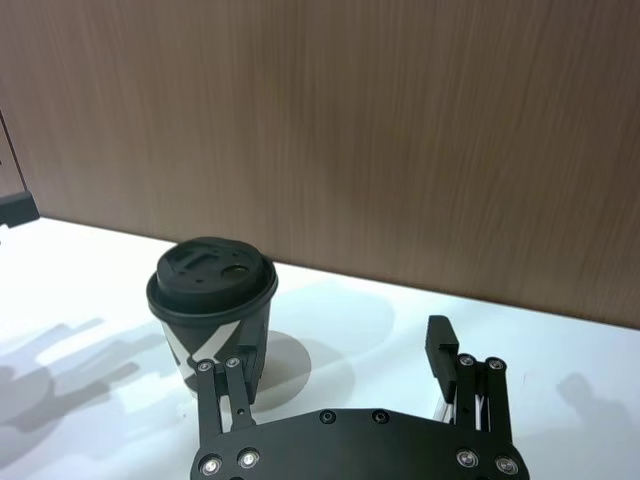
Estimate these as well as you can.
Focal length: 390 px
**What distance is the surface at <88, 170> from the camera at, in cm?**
52.1 cm

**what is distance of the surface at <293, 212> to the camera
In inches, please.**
17.7 in

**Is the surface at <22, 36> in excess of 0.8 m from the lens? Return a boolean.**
false

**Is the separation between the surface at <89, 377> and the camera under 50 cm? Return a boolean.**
true

